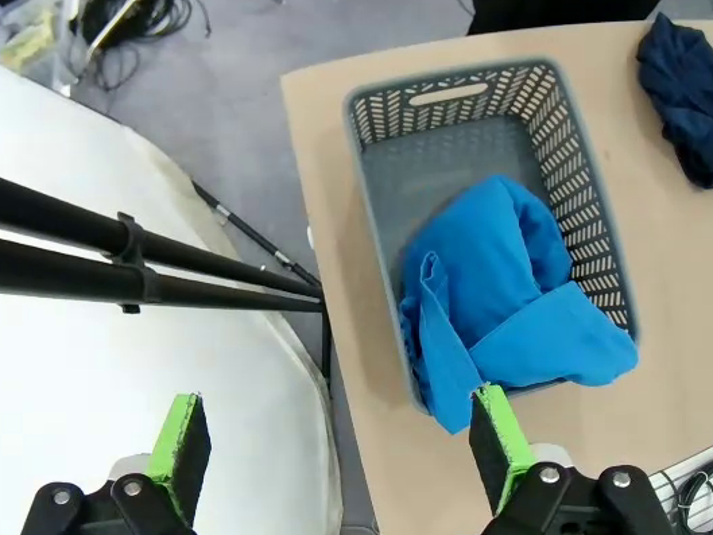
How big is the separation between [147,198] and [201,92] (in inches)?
18.66

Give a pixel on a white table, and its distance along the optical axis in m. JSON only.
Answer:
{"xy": [100, 383], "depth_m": 0.572}

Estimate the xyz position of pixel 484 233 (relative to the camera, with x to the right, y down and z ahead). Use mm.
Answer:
(116, -31, 434)

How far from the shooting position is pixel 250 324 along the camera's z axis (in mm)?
1256

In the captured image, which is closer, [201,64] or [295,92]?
[295,92]

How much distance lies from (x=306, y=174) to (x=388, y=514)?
1.340 feet

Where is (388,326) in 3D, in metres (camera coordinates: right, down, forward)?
(0.036, 0.066, 0.539)

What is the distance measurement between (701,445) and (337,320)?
1.670 ft

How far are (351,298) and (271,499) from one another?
22.14 inches

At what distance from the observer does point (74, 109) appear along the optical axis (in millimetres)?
1182

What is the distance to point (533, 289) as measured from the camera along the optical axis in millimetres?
394

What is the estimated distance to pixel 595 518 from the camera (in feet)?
0.289

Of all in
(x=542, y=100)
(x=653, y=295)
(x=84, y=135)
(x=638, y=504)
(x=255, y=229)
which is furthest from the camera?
(x=255, y=229)

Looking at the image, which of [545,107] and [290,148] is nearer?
[545,107]

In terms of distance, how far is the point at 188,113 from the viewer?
1532 mm

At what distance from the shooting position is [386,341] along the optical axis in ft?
1.766

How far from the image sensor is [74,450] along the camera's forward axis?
462mm

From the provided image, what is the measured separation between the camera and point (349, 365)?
538 mm
